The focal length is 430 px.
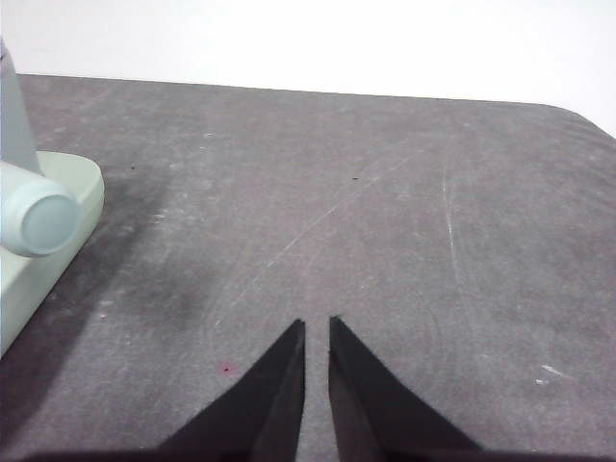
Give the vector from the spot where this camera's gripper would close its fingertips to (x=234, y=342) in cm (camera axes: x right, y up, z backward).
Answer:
(-5.0, -3.9, -14.1)

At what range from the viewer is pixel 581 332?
0.29m

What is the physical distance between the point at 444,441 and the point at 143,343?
0.23 m

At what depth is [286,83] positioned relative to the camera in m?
0.68

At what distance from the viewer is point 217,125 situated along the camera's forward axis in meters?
0.54

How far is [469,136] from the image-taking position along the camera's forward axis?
583 millimetres

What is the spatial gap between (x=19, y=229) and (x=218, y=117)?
434 mm

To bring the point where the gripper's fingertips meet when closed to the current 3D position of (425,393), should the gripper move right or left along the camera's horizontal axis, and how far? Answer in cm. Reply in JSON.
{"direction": "right", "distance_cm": 6.1}

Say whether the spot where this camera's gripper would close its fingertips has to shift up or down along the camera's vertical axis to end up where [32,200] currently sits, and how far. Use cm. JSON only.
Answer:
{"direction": "up", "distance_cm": 4.0}

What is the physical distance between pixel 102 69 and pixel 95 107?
0.14 metres

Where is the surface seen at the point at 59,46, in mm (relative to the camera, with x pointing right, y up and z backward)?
(-383, 274, -650)

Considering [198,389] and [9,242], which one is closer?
[9,242]

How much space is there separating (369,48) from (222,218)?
420 mm

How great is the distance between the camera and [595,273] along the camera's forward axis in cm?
34.9

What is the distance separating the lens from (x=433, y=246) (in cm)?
36.3

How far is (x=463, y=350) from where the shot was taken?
273 mm

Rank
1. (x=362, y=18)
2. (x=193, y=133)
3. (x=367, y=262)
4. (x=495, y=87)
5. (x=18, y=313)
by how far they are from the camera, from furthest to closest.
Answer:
1. (x=495, y=87)
2. (x=362, y=18)
3. (x=193, y=133)
4. (x=367, y=262)
5. (x=18, y=313)

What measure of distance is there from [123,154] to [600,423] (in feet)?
1.51

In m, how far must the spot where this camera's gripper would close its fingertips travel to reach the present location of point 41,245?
0.12

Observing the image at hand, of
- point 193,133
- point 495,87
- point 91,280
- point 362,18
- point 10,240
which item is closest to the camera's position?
point 10,240

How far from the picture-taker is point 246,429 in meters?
0.07

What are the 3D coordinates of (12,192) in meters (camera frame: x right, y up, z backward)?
(-0.111, 0.013, -0.159)

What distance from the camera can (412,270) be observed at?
1.098 feet

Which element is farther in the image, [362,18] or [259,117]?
[362,18]

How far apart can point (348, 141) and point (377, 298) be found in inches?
10.94

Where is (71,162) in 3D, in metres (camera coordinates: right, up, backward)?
(-0.178, 0.049, -0.319)

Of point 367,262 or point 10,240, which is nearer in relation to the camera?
point 10,240
